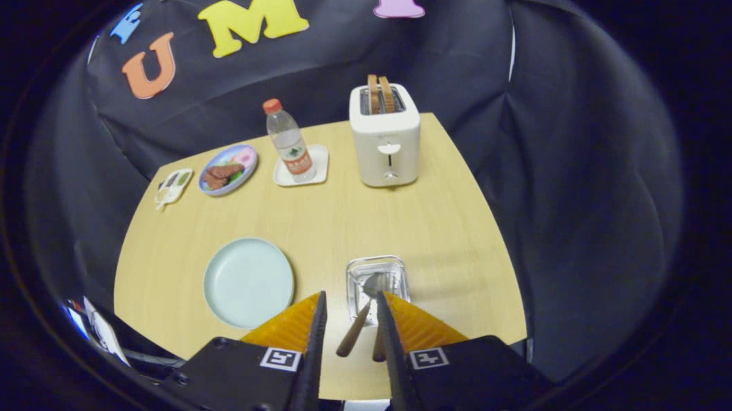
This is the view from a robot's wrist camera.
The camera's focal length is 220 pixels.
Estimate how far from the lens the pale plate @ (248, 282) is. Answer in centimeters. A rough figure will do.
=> Approximately 35 cm.
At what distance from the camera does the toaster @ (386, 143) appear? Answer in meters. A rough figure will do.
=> Approximately 0.36 m.
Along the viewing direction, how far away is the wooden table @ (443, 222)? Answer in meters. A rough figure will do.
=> Approximately 0.41 m.
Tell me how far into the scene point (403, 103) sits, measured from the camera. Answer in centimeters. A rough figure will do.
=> Approximately 38 cm.
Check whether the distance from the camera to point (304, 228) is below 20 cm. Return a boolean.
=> False
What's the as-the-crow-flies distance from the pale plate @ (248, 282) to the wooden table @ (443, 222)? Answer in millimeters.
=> Approximately 397 mm.
